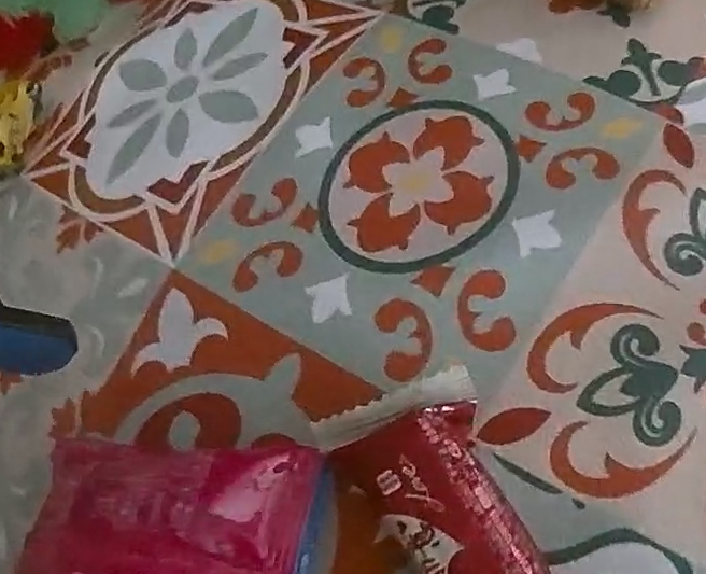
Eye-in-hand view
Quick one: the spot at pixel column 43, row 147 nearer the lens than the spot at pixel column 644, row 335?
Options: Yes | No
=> No
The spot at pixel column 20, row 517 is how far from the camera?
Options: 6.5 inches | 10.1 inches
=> 6.5 inches
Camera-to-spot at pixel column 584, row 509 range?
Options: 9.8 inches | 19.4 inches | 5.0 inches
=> 5.0 inches
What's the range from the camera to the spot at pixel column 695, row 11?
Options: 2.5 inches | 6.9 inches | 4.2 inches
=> 6.9 inches
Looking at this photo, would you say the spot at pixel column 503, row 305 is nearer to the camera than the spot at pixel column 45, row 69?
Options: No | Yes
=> Yes
